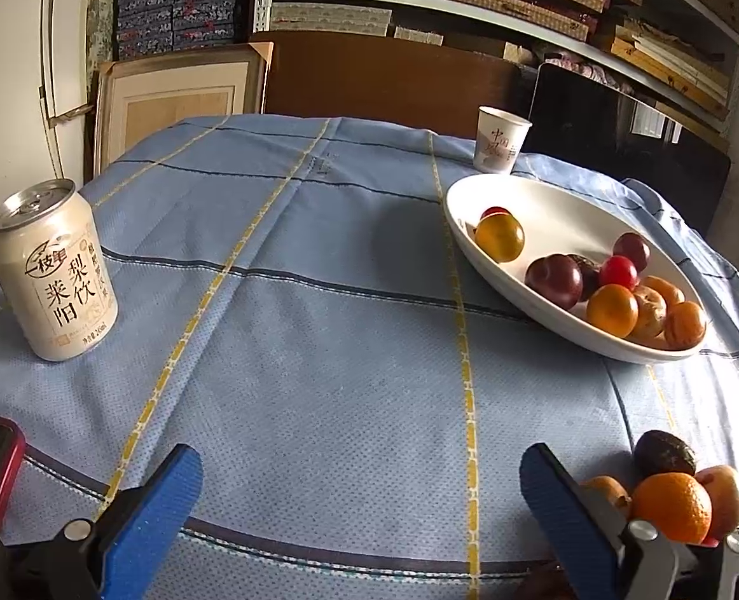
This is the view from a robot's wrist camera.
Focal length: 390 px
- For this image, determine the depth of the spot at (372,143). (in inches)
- I'd say 20.1 in.
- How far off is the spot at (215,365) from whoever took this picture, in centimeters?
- It's roughly 19.1 cm from the lens.
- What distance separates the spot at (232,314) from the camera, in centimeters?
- It's about 22.1 cm away.
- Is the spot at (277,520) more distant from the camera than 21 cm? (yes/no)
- no
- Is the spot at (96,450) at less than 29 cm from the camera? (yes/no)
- yes
